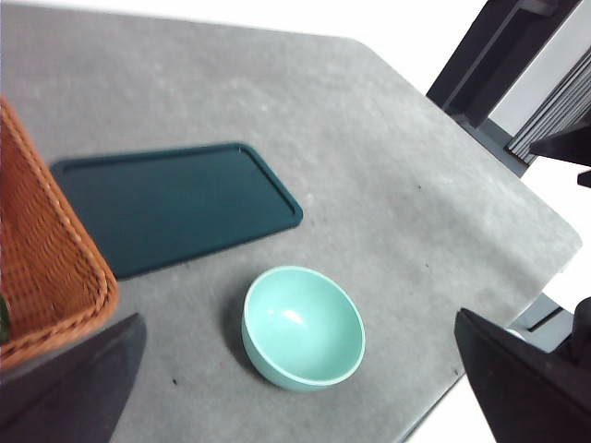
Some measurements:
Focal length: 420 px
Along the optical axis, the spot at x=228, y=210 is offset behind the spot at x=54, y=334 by 0.232 metres.
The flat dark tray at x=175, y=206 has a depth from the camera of 0.483 metres.
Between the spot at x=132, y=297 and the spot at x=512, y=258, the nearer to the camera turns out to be the spot at x=132, y=297.
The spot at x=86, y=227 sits 0.415 metres from the camera.
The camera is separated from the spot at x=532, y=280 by 0.701 metres.
